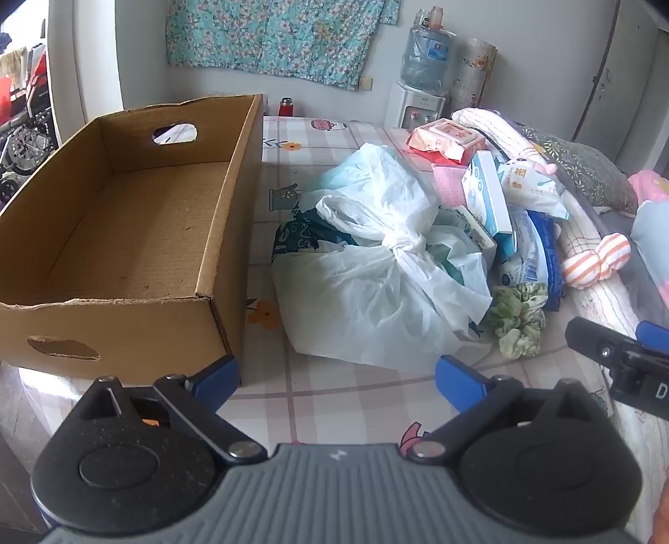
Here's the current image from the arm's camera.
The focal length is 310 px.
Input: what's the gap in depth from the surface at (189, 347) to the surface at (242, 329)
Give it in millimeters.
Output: 77
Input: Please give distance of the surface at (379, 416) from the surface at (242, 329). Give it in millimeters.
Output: 135
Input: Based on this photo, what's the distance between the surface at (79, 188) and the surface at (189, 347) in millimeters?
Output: 381
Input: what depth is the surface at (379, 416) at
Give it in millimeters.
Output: 236
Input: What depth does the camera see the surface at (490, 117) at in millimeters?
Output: 602
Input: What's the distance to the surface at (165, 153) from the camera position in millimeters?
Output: 424
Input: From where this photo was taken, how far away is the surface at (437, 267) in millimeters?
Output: 238
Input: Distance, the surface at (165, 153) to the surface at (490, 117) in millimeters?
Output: 695
